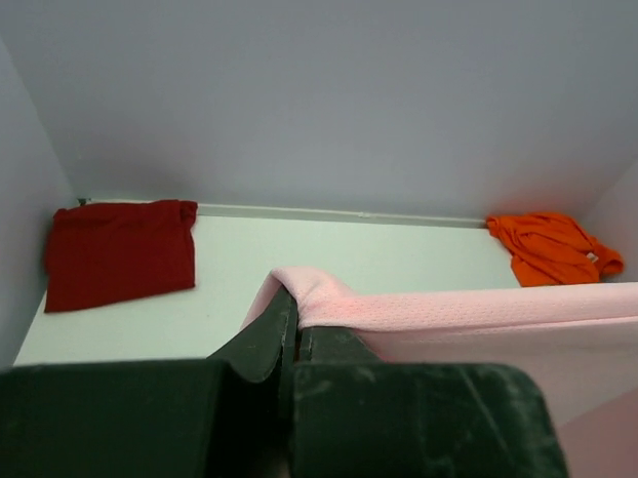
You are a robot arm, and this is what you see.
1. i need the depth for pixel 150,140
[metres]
I'd estimate 0.754 m.
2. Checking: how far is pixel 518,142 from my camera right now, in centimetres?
It's 79.7 cm away.
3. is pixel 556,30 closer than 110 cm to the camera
Yes
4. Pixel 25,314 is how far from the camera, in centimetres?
Its depth is about 68.1 cm.
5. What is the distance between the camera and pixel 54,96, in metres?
0.681 m.
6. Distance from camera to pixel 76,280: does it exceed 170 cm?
No
